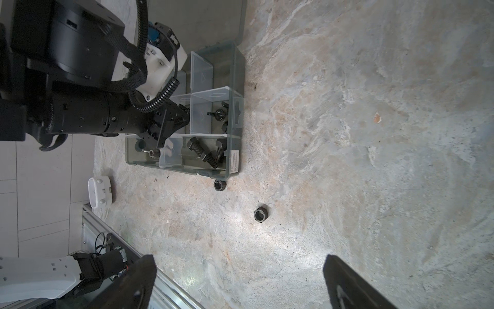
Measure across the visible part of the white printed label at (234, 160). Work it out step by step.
Physical size ≈ 3.5 cm
Endpoints: (234, 172), (235, 150)
Size in the image = √((235 - 234)² + (172 - 150)²) = 22 px
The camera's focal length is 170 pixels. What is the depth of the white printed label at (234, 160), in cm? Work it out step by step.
Distance = focal length · physical size / size in the image = 170 · 3.5 / 22 = 27.0 cm
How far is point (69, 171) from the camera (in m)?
0.618
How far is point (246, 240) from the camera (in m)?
0.314
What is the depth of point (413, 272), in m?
0.202
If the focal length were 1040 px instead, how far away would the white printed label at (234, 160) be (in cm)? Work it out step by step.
Distance = focal length · physical size / size in the image = 1040 · 3.5 / 22 = 165.5 cm
